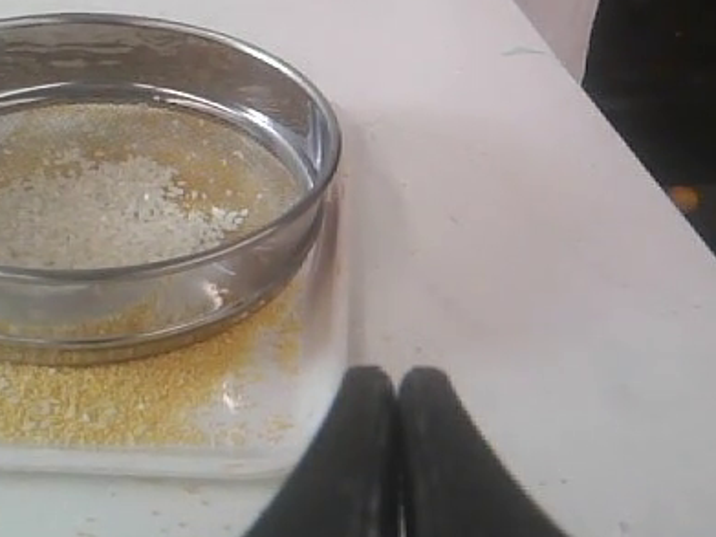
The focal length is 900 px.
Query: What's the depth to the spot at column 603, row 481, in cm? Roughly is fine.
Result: roughly 33 cm
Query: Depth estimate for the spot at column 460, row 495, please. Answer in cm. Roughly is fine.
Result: roughly 9 cm
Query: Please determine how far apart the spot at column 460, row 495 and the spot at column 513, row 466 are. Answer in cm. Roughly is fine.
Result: roughly 25 cm
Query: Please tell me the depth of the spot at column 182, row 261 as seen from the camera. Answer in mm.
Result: roughly 312 mm
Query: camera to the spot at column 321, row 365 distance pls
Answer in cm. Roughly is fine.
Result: roughly 36 cm
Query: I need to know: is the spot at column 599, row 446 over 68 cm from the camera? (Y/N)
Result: N
